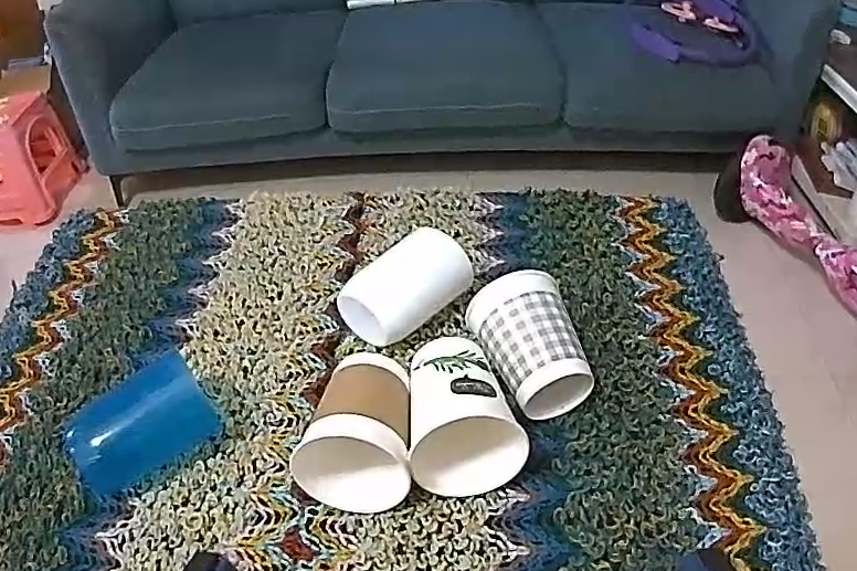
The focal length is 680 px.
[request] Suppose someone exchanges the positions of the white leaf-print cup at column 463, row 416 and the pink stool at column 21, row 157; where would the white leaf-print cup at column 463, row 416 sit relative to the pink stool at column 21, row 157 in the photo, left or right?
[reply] Left
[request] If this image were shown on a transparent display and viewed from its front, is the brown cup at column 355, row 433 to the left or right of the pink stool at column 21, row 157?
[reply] Right
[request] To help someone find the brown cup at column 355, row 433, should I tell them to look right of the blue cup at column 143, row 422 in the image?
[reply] Yes
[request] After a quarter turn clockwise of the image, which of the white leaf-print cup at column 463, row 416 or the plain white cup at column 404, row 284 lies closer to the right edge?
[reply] The plain white cup
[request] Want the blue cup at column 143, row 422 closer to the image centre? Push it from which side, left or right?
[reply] Left
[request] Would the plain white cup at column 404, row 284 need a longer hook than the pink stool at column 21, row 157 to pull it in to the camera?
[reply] No
